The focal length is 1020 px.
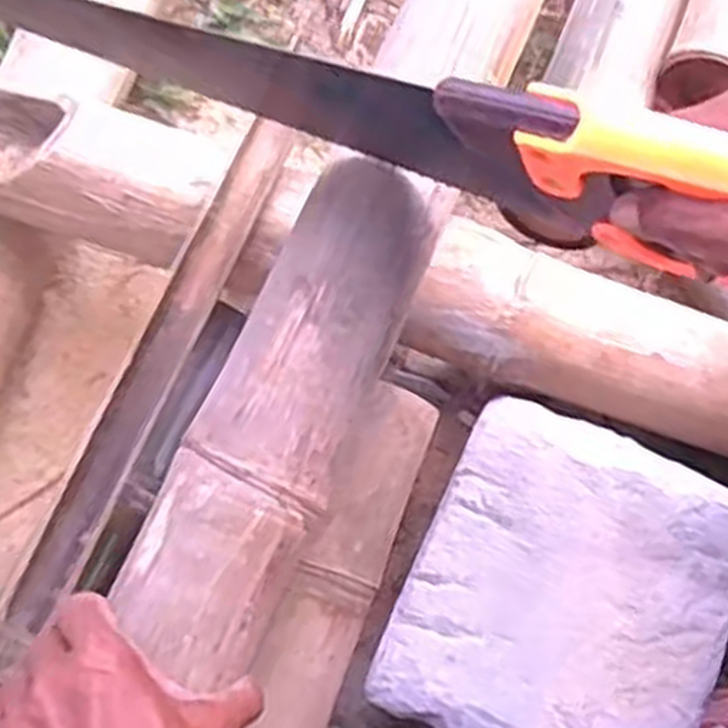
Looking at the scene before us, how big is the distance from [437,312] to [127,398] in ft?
0.626

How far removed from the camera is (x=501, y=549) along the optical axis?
0.609 meters

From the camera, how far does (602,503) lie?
616 mm

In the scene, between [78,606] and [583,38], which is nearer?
[78,606]

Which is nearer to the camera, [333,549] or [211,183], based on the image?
[333,549]

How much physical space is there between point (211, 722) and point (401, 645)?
149mm

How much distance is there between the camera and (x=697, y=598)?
0.598 meters

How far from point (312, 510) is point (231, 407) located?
0.215ft

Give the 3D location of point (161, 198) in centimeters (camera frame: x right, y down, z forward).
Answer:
(-12.1, -10.3, 67.0)

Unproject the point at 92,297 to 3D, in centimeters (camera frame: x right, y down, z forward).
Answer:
(-19.6, -4.9, 81.2)

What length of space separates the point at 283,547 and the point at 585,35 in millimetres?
415

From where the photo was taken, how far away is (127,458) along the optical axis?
625 millimetres

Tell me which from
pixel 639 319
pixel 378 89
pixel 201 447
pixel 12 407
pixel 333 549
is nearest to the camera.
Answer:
pixel 378 89

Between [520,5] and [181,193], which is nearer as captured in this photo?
[520,5]

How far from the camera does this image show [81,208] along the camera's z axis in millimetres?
676

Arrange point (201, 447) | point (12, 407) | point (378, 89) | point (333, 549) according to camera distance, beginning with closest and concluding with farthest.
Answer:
point (378, 89) < point (201, 447) < point (333, 549) < point (12, 407)

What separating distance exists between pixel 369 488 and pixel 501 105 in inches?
10.12

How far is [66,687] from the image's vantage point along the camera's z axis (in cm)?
45.8

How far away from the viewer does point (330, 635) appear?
1.921 ft

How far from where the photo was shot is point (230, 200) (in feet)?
2.137

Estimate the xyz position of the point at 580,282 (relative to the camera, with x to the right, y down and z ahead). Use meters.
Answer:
(0.145, -0.054, 0.662)

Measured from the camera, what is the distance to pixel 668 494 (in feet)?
2.033

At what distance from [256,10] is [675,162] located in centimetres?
59.1
